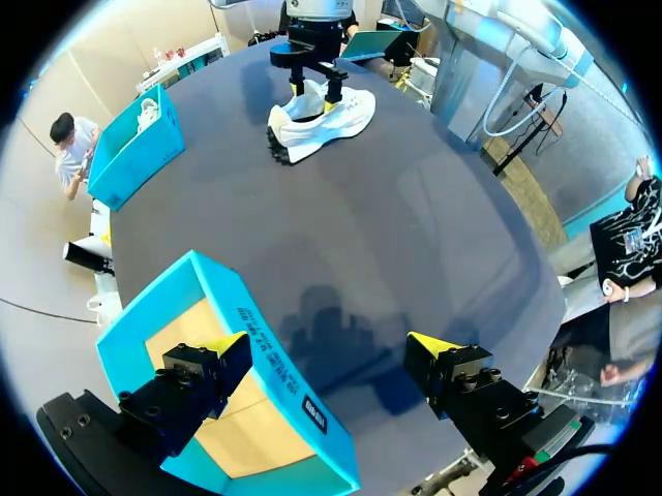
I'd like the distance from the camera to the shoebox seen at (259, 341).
approximately 258 millimeters
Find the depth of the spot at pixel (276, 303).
approximately 352 millimeters
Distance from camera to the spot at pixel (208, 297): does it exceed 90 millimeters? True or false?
true
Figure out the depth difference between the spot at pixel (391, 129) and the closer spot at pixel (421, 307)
approximately 114 millimeters
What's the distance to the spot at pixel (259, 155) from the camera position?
approximately 440 millimeters
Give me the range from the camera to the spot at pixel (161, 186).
approximately 428 millimeters
